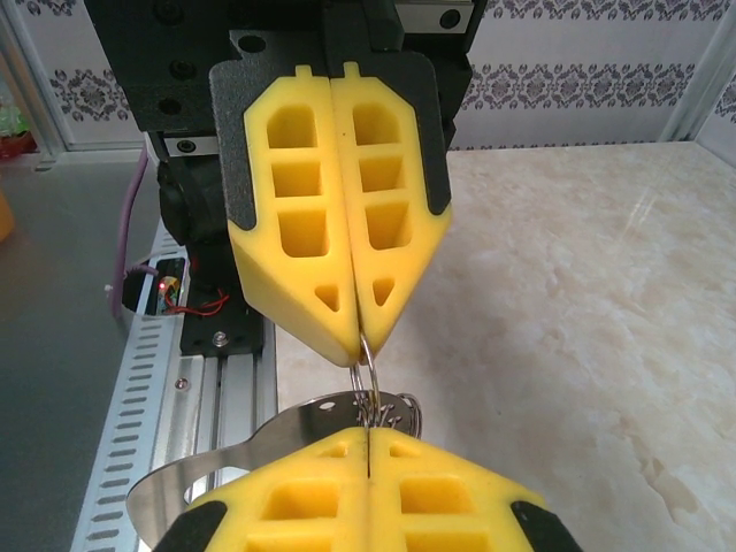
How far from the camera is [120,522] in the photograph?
0.292m

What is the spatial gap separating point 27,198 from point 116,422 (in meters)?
0.370

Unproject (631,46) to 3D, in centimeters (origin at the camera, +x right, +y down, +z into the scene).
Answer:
(41.2, -36.6, 69.9)

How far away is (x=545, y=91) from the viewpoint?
72.6 cm

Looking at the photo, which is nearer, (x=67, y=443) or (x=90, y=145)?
(x=67, y=443)

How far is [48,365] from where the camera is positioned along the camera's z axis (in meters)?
0.377

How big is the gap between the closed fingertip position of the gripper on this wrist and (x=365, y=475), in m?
0.023

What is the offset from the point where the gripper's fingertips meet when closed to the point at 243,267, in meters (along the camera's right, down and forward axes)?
(-0.028, -0.038, 0.007)

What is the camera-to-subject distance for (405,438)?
84 mm

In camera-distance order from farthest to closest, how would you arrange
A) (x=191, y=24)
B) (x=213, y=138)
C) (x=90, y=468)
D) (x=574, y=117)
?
(x=574, y=117)
(x=90, y=468)
(x=213, y=138)
(x=191, y=24)

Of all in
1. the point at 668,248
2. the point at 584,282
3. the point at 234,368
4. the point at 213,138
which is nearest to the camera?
the point at 213,138

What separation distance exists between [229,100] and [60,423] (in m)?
0.350

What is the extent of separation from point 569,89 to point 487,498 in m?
0.812

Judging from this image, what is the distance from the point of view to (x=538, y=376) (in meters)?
0.391

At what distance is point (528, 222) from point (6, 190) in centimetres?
65.2

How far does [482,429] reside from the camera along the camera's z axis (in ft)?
1.157

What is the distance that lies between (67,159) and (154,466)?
500mm

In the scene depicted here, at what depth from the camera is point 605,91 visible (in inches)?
29.29

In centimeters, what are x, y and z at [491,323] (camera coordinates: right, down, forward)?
(11.8, 4.1, 43.4)

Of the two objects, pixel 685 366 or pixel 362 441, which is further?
pixel 685 366

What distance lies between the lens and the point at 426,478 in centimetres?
7.1

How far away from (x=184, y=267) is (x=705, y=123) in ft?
2.862

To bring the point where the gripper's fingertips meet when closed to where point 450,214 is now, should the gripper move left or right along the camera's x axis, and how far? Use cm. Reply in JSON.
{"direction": "right", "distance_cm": 1.9}

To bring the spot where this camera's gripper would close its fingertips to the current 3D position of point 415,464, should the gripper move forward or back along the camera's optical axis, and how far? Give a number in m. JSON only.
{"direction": "back", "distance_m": 0.019}

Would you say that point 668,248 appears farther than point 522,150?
No

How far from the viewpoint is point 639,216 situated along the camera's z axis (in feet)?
1.905

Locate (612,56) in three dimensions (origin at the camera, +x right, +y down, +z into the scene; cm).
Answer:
(38.5, -35.3, 70.6)
